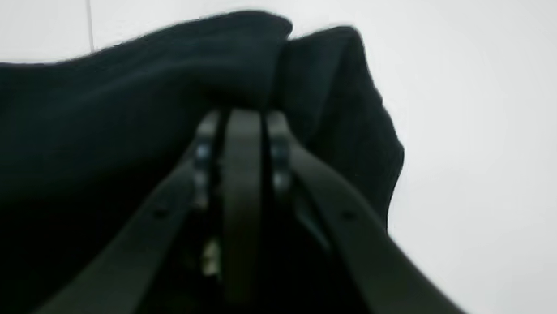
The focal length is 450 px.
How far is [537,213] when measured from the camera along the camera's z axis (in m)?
0.244

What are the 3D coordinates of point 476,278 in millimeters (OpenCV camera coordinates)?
(106, 66, 242)

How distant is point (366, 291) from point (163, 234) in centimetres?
3.7

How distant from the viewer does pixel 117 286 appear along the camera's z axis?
0.215ft

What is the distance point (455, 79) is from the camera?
250 mm

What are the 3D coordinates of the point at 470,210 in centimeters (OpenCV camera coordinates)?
(10.2, 2.9, 24.3)

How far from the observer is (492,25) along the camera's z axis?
256mm

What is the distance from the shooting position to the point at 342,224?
0.084 meters

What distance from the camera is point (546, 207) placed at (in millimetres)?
244

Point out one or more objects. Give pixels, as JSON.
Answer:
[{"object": "T-shirt", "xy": [121, 102]}]

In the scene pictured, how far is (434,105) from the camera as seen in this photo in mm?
248

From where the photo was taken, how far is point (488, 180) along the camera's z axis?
0.800 feet
